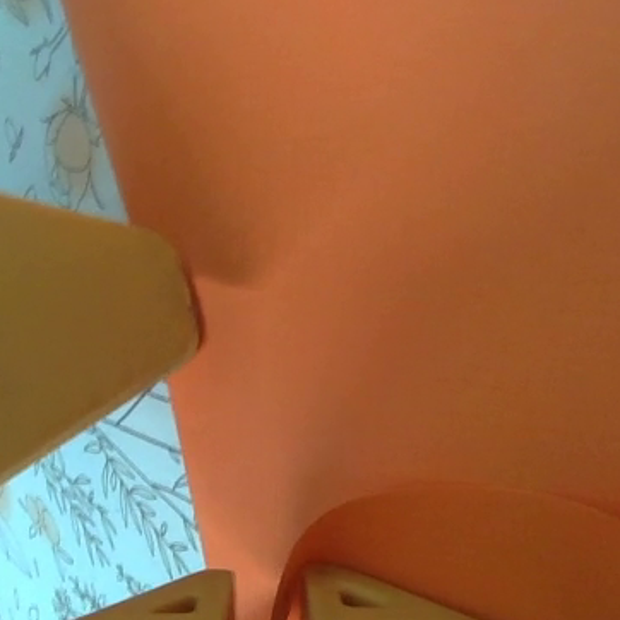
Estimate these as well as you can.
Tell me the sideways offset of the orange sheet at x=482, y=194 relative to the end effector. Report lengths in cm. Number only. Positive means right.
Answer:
1.9
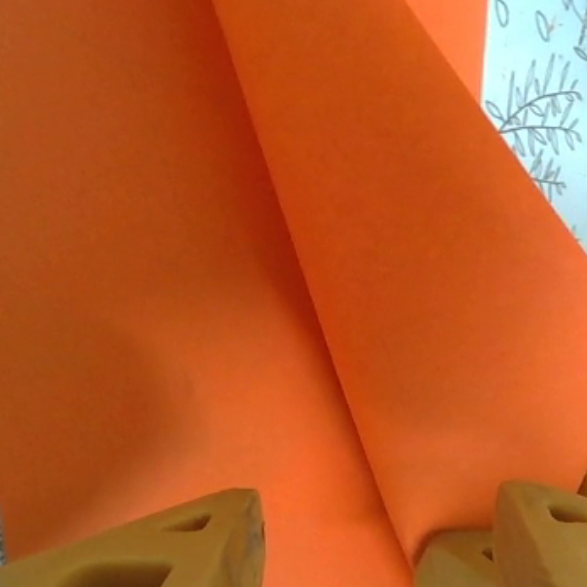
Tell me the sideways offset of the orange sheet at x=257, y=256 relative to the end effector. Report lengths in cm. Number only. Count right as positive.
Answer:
-2.0
